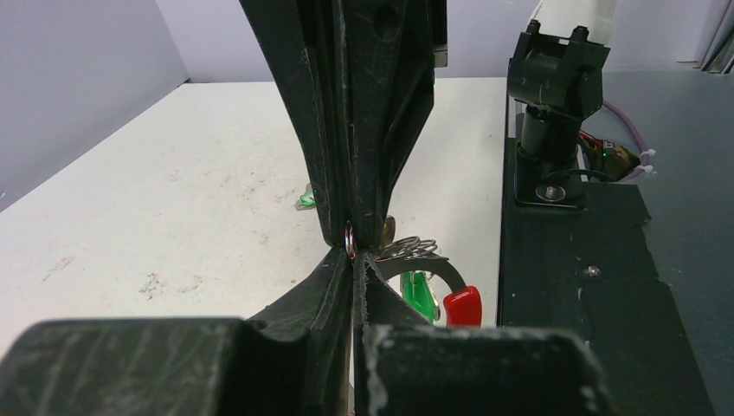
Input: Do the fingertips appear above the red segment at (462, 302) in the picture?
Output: yes
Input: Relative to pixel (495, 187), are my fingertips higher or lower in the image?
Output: lower
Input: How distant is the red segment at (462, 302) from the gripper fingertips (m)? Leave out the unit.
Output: 0.060
